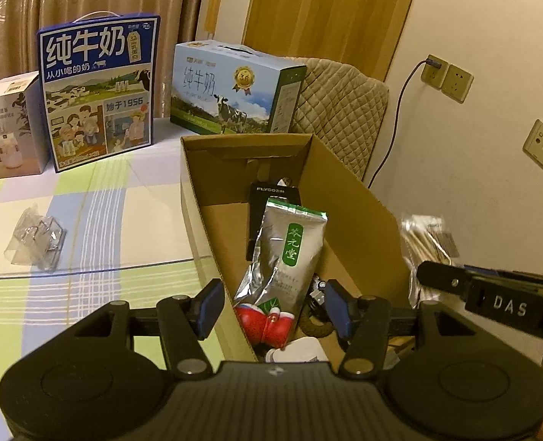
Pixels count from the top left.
- Camera-to-silver packet at (x=287, y=256) range? Report lengths in centimeters. Just the number.
= 32.9
- Camera-to-spot at pixel (x=487, y=211) range? Report lengths in centimeters. Just the number.
= 58.8
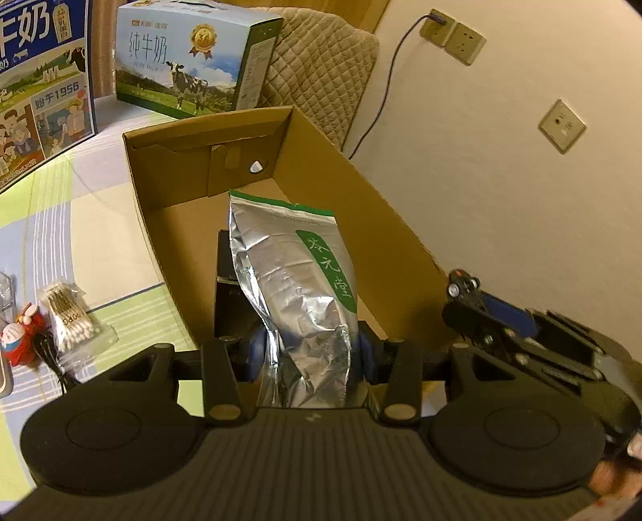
- Camera-to-black box at (x=225, y=281) range? Report lengths in centimeters. Just the number.
= 19.9
- Camera-to-silver foil pouch at (x=297, y=289) range? Report lengths in centimeters. Just the number.
= 13.8
